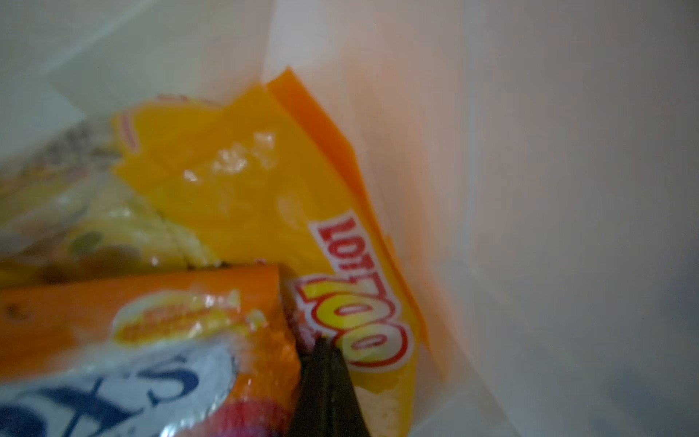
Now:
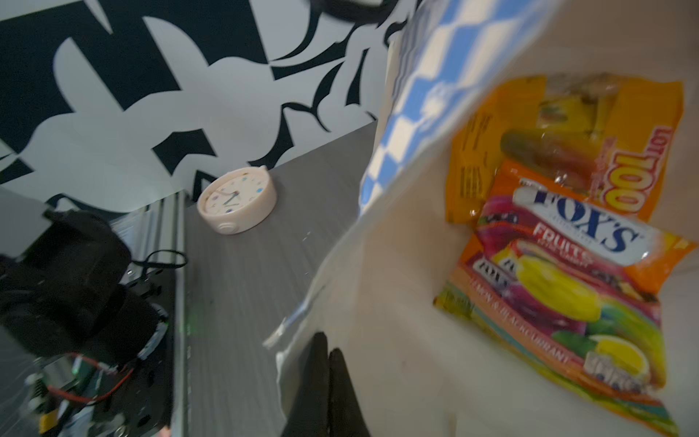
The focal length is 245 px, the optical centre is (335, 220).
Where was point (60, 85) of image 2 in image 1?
out of view
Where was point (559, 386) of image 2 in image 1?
out of view
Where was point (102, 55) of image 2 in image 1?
out of view
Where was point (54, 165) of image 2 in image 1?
out of view
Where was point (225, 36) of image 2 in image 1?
out of view
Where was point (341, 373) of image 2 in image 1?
on the gripper
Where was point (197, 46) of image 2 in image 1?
out of view
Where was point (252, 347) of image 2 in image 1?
out of view
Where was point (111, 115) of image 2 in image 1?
out of view
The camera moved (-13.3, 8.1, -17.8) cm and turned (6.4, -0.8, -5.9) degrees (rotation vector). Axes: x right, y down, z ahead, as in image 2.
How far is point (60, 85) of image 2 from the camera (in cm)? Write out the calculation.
Same point in image 1: out of view, so can't triangulate
Depth by eye: about 36.0 cm
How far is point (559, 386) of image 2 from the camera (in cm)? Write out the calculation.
Same point in image 1: out of view, so can't triangulate
Depth by eye: about 17.5 cm
